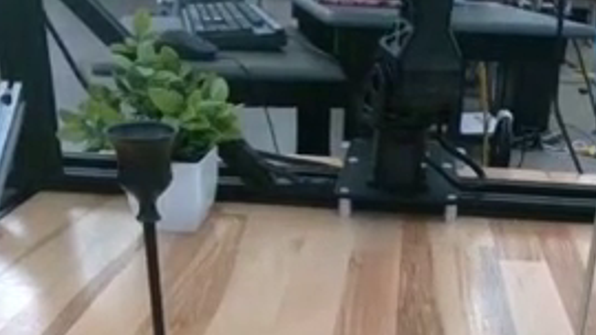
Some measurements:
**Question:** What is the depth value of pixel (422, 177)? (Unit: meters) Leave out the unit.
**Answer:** 0.738

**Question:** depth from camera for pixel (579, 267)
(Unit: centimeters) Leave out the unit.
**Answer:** 60.5

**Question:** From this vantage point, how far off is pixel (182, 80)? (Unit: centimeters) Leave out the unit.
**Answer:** 64.2

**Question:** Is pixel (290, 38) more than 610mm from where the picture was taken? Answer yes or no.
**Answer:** yes

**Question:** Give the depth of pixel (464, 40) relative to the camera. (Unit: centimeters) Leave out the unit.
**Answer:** 114.5

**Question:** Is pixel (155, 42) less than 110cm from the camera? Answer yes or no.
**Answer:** yes

